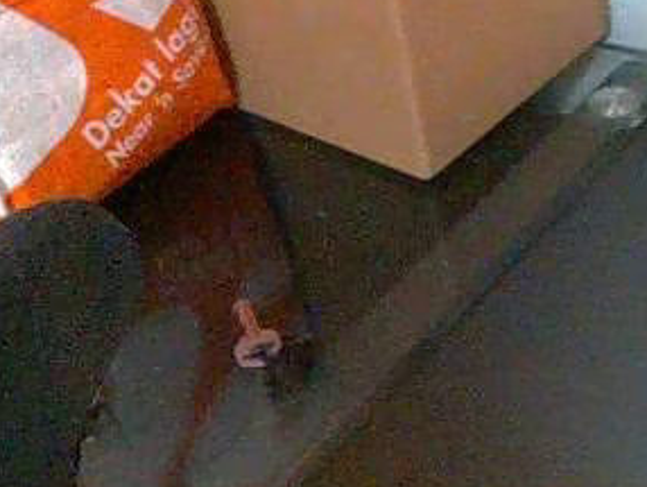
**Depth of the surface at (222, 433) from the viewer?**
37.7 cm.

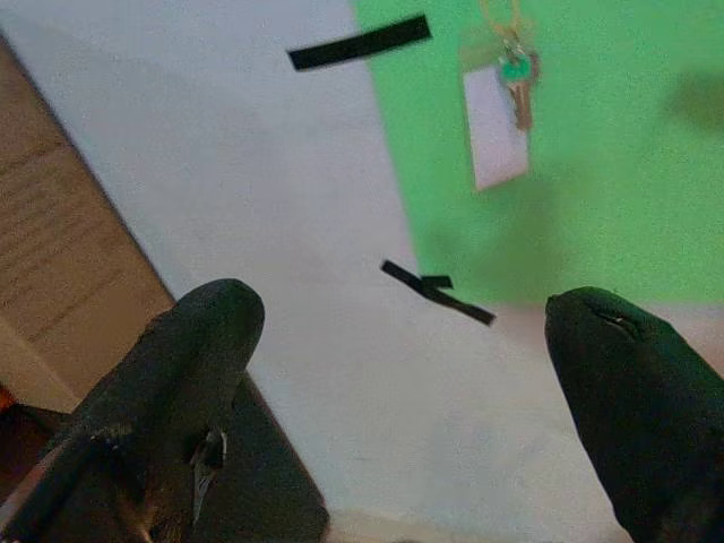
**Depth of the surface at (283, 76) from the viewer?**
37.8 cm.

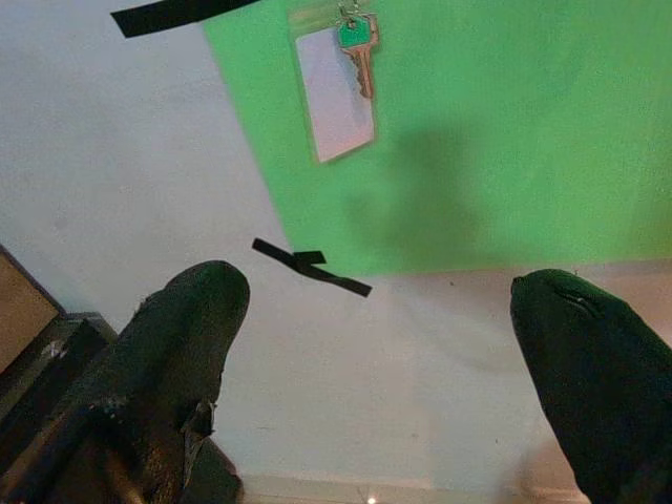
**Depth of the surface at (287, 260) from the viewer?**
42.5 cm.

